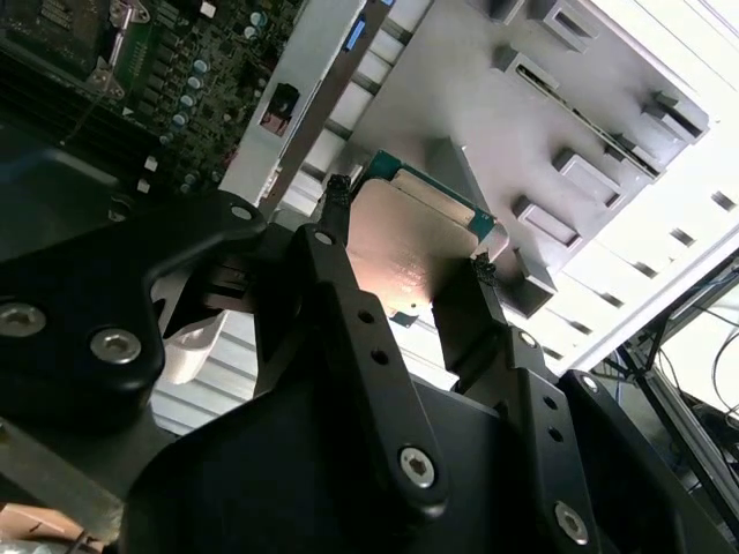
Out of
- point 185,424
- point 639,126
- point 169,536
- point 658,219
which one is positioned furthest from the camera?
point 185,424

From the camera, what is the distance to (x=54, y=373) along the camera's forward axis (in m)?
0.057

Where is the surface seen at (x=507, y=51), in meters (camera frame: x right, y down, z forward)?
(0.095, -0.152, 0.309)

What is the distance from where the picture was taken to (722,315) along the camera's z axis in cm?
130.4

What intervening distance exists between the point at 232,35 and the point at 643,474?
318 mm

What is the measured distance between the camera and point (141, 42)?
298 mm

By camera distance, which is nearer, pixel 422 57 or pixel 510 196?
pixel 422 57

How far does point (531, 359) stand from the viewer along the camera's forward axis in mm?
111

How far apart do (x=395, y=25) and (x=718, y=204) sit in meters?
0.302

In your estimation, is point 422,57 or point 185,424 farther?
point 185,424

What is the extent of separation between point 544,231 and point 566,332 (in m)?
0.135

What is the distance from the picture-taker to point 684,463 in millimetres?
1849

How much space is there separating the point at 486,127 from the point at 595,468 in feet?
0.945

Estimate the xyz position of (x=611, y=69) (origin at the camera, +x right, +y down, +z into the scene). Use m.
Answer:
(0.170, -0.143, 0.316)

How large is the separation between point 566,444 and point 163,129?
0.335 metres

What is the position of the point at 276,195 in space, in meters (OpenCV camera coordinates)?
(-0.071, -0.062, 0.358)

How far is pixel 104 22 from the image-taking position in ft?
0.954

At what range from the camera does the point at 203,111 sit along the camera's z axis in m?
0.322

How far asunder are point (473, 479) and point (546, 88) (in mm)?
300

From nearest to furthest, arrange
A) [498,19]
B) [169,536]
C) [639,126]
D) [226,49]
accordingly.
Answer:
[169,536]
[498,19]
[226,49]
[639,126]

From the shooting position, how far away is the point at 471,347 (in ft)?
0.426

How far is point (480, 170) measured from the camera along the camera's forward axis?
1.170ft

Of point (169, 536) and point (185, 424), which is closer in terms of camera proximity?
point (169, 536)
